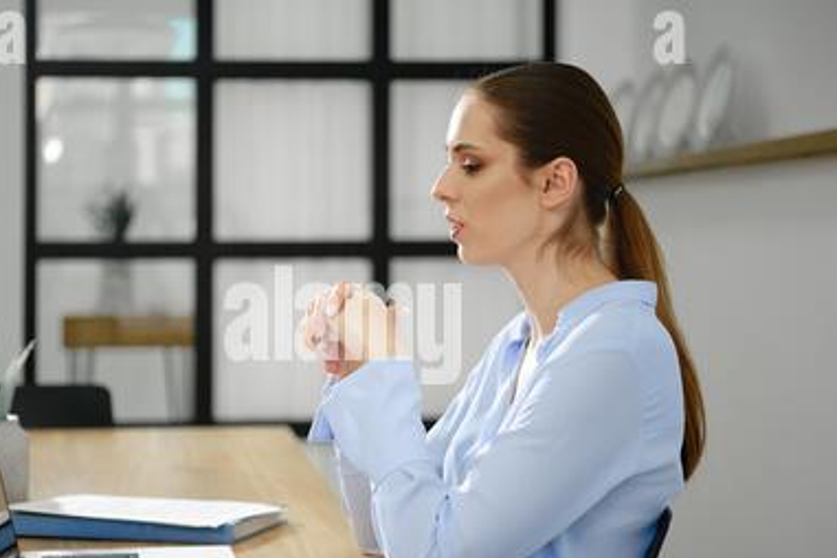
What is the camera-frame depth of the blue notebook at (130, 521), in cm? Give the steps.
Edges: (10, 513), (279, 523)
Real size across the line of sight: about 32.4 cm
Size in pixels = sqrt((279 - 10)^2 + (523 - 513)^2) = 269 px
Focal length: about 2180 px
Depth = focal length * real size / size in pixels = 2180 * 32.4 / 269 = 262.6 cm
